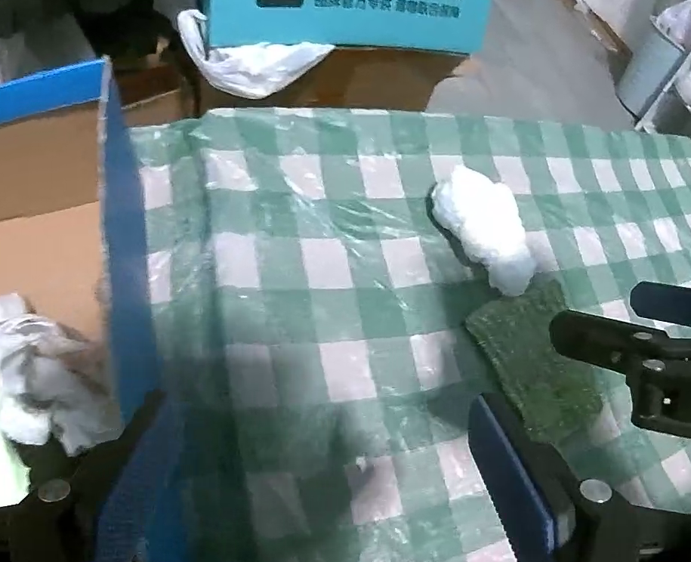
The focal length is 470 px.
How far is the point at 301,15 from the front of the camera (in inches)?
17.40

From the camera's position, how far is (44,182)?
243 millimetres

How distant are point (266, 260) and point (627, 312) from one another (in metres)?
0.296

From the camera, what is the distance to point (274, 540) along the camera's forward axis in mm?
200

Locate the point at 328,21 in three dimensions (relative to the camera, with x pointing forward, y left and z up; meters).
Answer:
(0.455, 0.016, 0.287)

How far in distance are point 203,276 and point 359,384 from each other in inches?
4.26

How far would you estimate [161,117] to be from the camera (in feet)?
2.038

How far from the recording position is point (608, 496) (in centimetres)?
7.0

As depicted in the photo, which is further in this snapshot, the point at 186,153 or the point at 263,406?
the point at 186,153

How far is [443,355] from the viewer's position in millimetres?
286

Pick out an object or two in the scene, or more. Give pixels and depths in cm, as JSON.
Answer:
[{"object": "crumpled white cloth", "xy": [39, 376], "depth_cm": 14.0}]

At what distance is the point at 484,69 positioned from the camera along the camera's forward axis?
1.074 meters

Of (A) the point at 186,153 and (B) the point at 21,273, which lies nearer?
(B) the point at 21,273

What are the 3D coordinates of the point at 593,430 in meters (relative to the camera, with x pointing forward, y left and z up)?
(0.282, -0.176, -0.105)

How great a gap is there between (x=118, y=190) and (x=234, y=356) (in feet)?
0.343

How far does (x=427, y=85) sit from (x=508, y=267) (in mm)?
424

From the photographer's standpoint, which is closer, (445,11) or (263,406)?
(263,406)

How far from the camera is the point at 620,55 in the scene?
4.429ft
